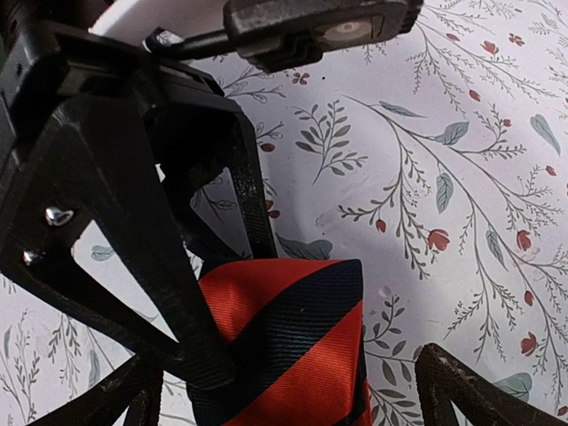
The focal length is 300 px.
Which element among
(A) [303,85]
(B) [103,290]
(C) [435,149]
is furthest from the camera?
(A) [303,85]

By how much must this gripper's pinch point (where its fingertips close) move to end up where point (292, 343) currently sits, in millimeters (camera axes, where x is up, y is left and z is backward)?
(14, -1, 11)

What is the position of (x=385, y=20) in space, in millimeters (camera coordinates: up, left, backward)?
(55, -29, -72)

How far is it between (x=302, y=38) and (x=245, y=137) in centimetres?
5.8

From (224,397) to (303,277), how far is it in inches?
1.87

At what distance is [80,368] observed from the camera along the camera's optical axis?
0.138m

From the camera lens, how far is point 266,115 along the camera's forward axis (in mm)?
176

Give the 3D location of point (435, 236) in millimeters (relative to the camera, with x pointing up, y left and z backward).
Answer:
(-13, -74, -137)

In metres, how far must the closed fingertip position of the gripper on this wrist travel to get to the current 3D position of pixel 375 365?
0.052

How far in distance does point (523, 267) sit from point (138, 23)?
19.3 cm

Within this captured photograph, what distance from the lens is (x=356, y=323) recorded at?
0.082 metres

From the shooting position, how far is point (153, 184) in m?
0.063

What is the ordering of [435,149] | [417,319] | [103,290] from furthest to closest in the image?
[435,149] > [417,319] > [103,290]

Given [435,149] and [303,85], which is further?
[303,85]

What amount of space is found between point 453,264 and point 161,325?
0.151 m

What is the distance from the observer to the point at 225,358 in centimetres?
7.4

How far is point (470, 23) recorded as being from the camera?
0.611 feet

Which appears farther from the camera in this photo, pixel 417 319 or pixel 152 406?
pixel 417 319

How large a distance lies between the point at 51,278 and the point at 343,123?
0.516 ft

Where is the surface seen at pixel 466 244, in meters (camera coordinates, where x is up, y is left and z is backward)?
(-0.017, -0.091, -0.133)

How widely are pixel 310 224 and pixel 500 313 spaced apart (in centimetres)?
10.9

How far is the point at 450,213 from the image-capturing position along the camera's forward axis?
14.0 centimetres

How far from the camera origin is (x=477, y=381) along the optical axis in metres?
0.063

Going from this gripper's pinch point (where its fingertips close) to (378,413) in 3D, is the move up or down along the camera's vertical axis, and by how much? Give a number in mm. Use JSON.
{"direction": "down", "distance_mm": 40}

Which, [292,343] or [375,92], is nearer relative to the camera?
[292,343]

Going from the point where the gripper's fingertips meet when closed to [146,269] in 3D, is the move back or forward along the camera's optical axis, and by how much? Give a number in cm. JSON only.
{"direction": "back", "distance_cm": 3.3}

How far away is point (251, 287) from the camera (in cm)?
9.3
